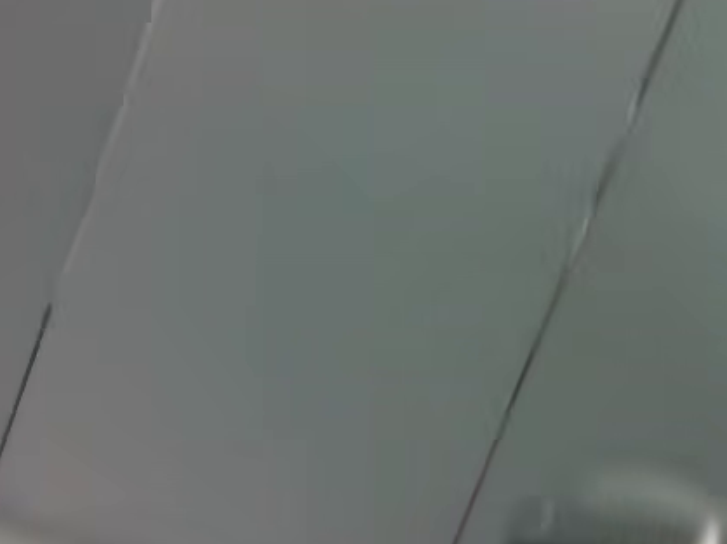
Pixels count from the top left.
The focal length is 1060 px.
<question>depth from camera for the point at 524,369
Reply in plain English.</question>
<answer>The point at 524,369 lies at roughly 86.1 cm from the camera.</answer>
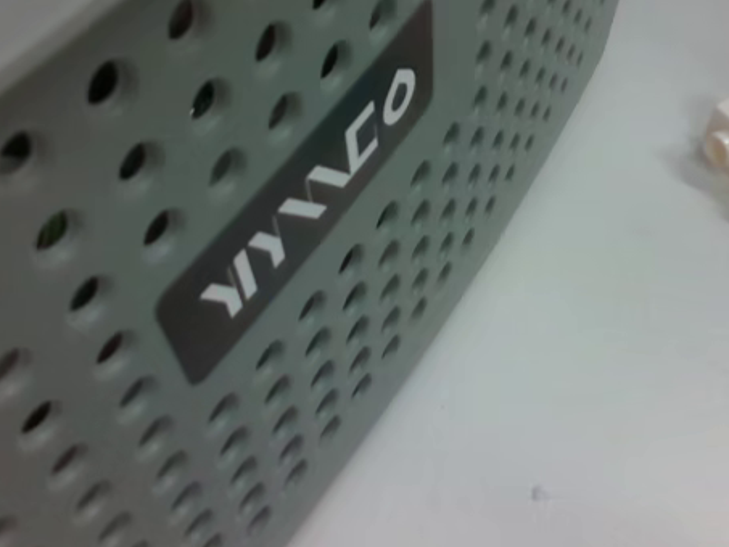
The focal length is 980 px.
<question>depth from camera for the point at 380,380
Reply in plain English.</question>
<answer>The point at 380,380 lies at roughly 19.0 cm from the camera.</answer>
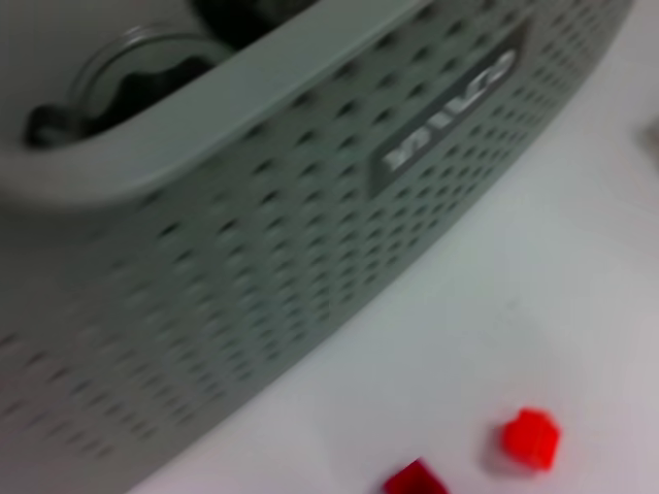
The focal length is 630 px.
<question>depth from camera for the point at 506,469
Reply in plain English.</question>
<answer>The point at 506,469 lies at roughly 21.4 cm from the camera.</answer>
